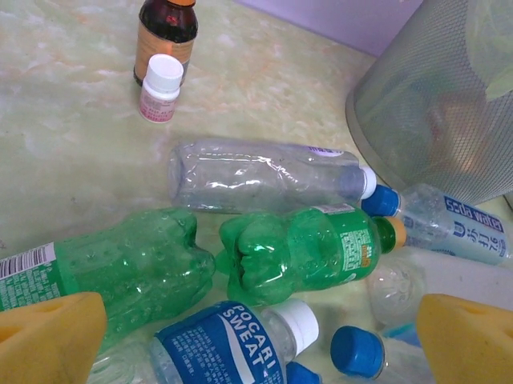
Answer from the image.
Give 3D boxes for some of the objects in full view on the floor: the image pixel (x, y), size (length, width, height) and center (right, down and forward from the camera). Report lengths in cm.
blue cap bottle: [354, 351], [2.8, 2.5, 4.1], [6.2, 11.2, 21.6] cm

